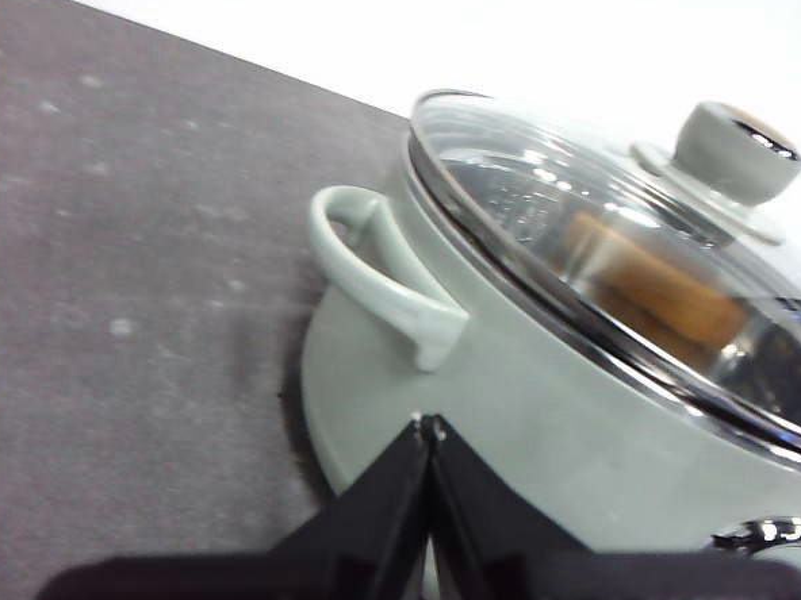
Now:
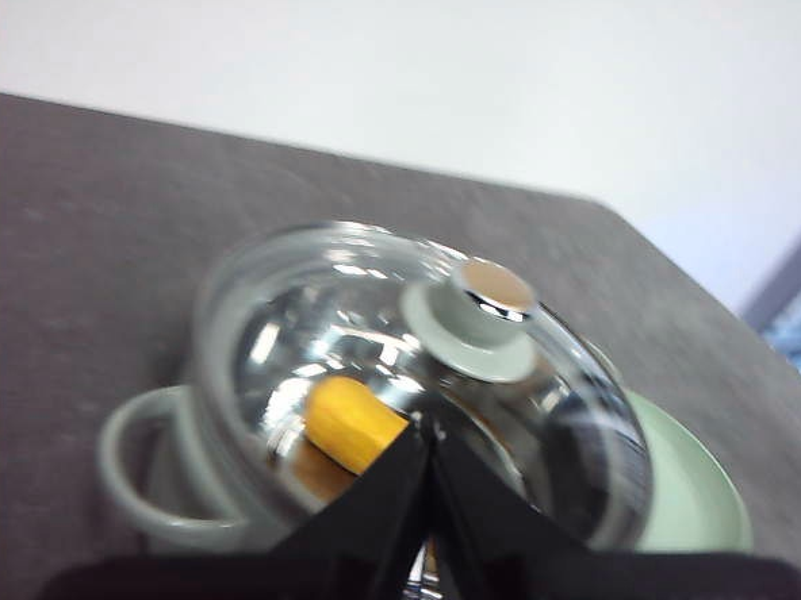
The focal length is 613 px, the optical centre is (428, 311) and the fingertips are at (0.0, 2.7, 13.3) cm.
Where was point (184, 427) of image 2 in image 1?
[390, 223]
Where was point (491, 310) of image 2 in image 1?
[762, 141]
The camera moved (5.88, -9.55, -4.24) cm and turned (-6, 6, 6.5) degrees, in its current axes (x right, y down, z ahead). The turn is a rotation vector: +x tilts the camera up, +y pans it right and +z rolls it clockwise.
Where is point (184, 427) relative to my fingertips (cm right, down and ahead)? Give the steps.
Match in image 1: (390, 223)
Lens distortion: small
Corrected for the turn = (390, 223) rotated by (6, -6, -6.5) degrees = (310, 164)
Parallax in y = 164 - 427 = -263 px
Pixels from centre = 164 - 311 = -147 px
Depth = (focal length * move down - pixels from centre * move ahead) / parallax = (613 * (-9.55) - (-147) * (-4.24)) / (-263) = (-5854.15 - 623.28) / (-263) = -6477.43 / (-263) = 24.6 cm
Right of the camera = (x - centre x) * depth / focal length = (184 - 428) * 24.6 / 613 = -9.8 cm
Down from the camera = (y - centre y) * depth / focal length = (427 - 311) * 24.6 / 613 = 4.7 cm
Offset = (right, down, depth) - fingertips = (-9.8, 4.7, 24.6) - (0.0, 2.7, 13.3) = (-9.8, 2.0, 11.3) cm
Is that point where the fingertips would close? no
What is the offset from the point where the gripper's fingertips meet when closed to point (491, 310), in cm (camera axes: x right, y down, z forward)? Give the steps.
Match in image 1: (762, 141)
Lens distortion: small
Corrected for the turn = (762, 141) rotated by (6, -6, -6.5) degrees = (669, 47)
Parallax in y = 47 - 310 = -263 px
Pixels from centre = 47 - 311 = -264 px
Depth = (focal length * move down - pixels from centre * move ahead) / parallax = (613 * (-9.55) - (-264) * (-4.24)) / (-263) = (-5854.15 - 1119.36) / (-263) = -6973.51 / (-263) = 26.5 cm
Right of the camera = (x - centre x) * depth / focal length = (491 - 428) * 26.5 / 613 = 2.7 cm
Down from the camera = (y - centre y) * depth / focal length = (310 - 311) * 26.5 / 613 = 0.0 cm
Offset = (right, down, depth) - fingertips = (2.7, 0.0, 26.5) - (0.0, 2.7, 13.3) = (2.7, -2.7, 13.2) cm
Is that point where the fingertips would close? no
